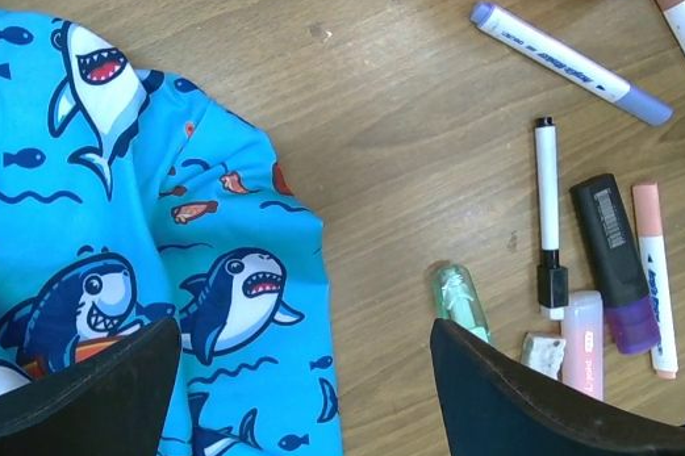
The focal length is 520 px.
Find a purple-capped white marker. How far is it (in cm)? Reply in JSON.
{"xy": [493, 21], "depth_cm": 25.1}
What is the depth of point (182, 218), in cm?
22.9
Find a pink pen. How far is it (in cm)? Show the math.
Pixel: (583, 373)
Endpoints: (567, 345), (601, 345)
Apparent span = 601 - 567 = 34 px
Real span ≈ 2.0 cm
Distance = focal length * real span / apparent span = 520 * 2.0 / 34 = 30.6 cm
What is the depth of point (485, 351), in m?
0.114
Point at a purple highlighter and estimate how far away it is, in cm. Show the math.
Pixel: (604, 222)
Endpoints: (593, 272), (637, 259)
Apparent span = sqrt((637 - 593)^2 + (272 - 259)^2) = 46 px
Real span ≈ 2.5 cm
Distance = focal length * real span / apparent span = 520 * 2.5 / 46 = 28.3 cm
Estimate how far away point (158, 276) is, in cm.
21.1
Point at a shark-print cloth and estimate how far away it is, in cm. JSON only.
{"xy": [87, 203], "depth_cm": 21.8}
